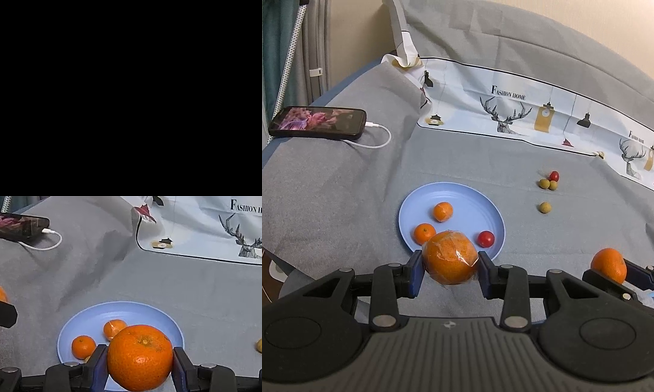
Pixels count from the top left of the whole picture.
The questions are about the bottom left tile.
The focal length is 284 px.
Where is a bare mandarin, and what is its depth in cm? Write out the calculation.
Pixel: (140, 358)
Edge pixels: (107, 358), (172, 358)
Apparent span = 172 − 107 = 65 px
Real span ≈ 3.0 cm
Depth = focal length × real span ÷ apparent span = 284 × 3.0 ÷ 65 = 13.1 cm
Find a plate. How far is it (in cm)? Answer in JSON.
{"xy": [162, 314], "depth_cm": 48.9}
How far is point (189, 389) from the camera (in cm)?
9.4
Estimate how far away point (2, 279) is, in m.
0.40
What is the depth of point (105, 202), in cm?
61.4
